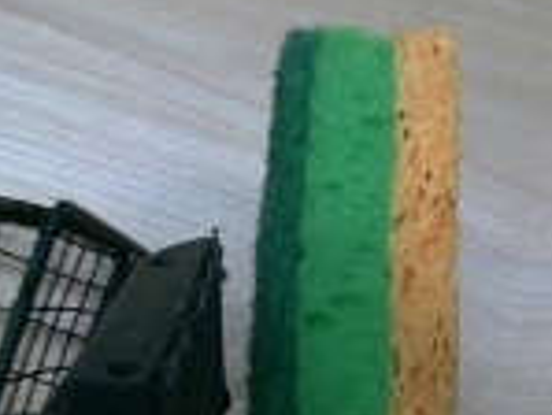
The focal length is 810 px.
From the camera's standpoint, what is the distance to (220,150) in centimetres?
20.8

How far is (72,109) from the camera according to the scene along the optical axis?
0.211 metres

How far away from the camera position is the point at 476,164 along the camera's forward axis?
0.204 m

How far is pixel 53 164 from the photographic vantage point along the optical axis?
8.24 inches

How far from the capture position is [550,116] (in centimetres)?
20.6

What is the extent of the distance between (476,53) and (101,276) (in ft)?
0.365

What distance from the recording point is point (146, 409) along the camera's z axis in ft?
0.241

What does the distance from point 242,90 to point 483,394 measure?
0.098 meters

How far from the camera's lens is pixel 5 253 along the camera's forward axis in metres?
0.205

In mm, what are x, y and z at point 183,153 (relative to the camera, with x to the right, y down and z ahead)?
(-23, -13, 208)

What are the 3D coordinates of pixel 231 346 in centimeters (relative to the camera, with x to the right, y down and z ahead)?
(-1.1, 3.5, 20.0)

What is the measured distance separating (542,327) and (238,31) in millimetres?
109

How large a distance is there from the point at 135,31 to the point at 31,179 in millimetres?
47

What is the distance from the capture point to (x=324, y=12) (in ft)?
0.699

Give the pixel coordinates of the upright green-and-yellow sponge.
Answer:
(361, 305)
